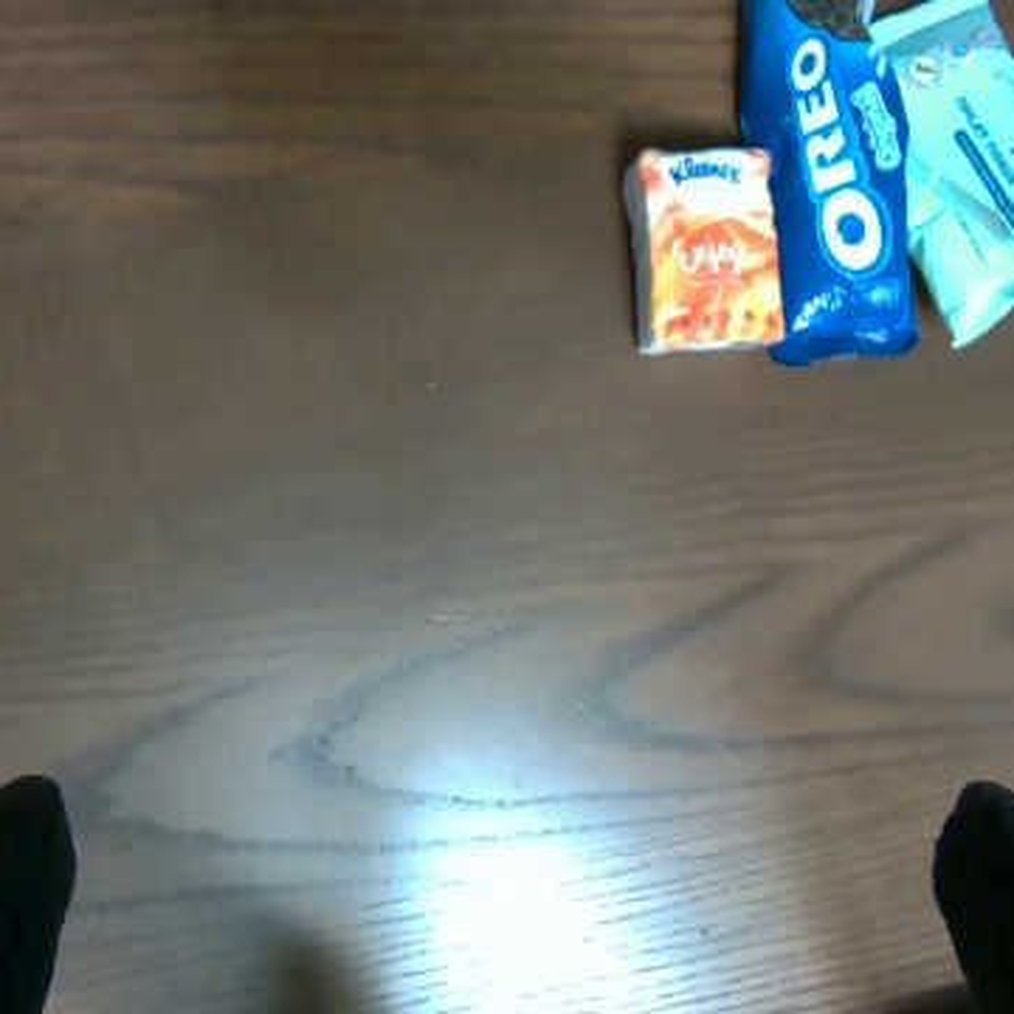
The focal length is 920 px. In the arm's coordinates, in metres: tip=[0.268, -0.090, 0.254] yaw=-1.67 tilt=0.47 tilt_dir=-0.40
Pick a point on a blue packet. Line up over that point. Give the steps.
Blue packet: at (821, 94)
Going straight down, the gripper lands at: (393, 586)
Gap right in the picture ~ 0.156 m
Gap up in the picture ~ 0.187 m
Picture right, in the arm's axes = (cos(yaw), sin(yaw)) = (cos(-1.67), sin(-1.67)) = (-0.099, -0.995)
Picture up, in the arm's axes = (-sin(yaw), cos(yaw)) = (0.995, -0.099)
Move = gap right * picture right + gap up * picture up = 0.156 * (-0.099, -0.995) + 0.187 * (0.995, -0.099) = (0.171, -0.174) m
Goal = tip + move = (0.268, -0.090) + (0.171, -0.174) = (0.439, -0.264) m
Length of the move = sqrt(0.171**2 + (-0.174)**2) = 0.244 m
Lined up already (within 0.02 m)? 0.244 >= 0.02, so no
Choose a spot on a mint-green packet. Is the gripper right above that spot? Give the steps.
Mint-green packet: at (1009, 221)
Going straight down, the gripper lands at: (393, 586)
Gap right in the picture ~ 0.232 m
Gap up in the picture ~ 0.143 m
Picture right, in the arm's axes = (cos(yaw), sin(yaw)) = (cos(-1.67), sin(-1.67)) = (-0.099, -0.995)
Picture up, in the arm's axes = (-sin(yaw), cos(yaw)) = (0.995, -0.099)
Move = gap right * picture right + gap up * picture up = 0.232 * (-0.099, -0.995) + 0.143 * (0.995, -0.099) = (0.119, -0.245) m
Goal = tip + move = (0.268, -0.090) + (0.119, -0.245) = (0.387, -0.335) m
Length of the move = sqrt(0.119**2 + (-0.245)**2) = 0.272 m
Lined up (within 0.02 m)? 0.272 >= 0.02, so no
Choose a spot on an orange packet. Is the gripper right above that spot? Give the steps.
Orange packet: at (697, 192)
Going straight down, the gripper lands at: (393, 586)
Gap right in the picture ~ 0.109 m
Gap up in the picture ~ 0.148 m
Picture right, in the arm's axes = (cos(yaw), sin(yaw)) = (cos(-1.67), sin(-1.67)) = (-0.099, -0.995)
Picture up, in the arm's axes = (-sin(yaw), cos(yaw)) = (0.995, -0.099)
Move = gap right * picture right + gap up * picture up = 0.109 * (-0.099, -0.995) + 0.148 * (0.995, -0.099) = (0.136, -0.123) m
Goal = tip + move = (0.268, -0.090) + (0.136, -0.123) = (0.404, -0.213) m
Length of the move = sqrt(0.136**2 + (-0.123)**2) = 0.183 m
Lined up (within 0.02 m)? 0.183 >= 0.02, so no
